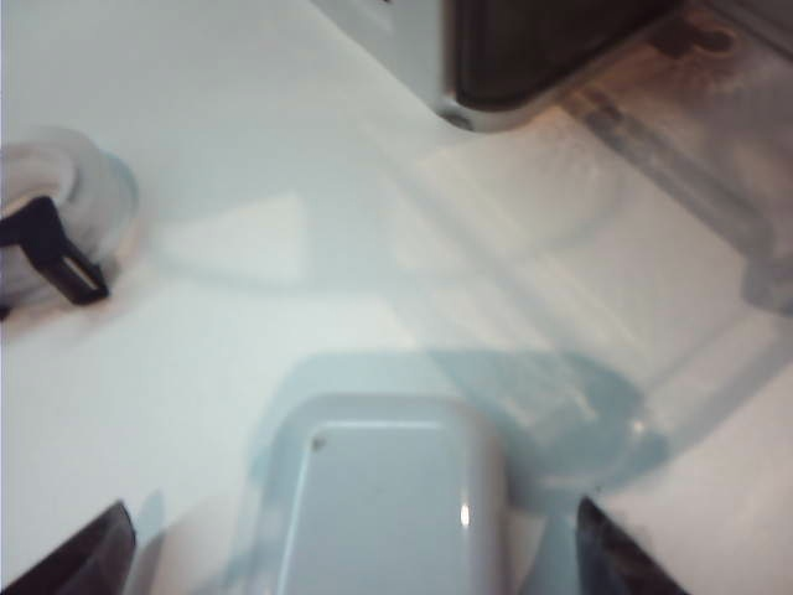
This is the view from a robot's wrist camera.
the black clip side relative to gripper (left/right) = left
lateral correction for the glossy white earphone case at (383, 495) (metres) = 0.005 to the right
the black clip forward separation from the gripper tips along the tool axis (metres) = 0.053
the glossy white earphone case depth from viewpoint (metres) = 0.091
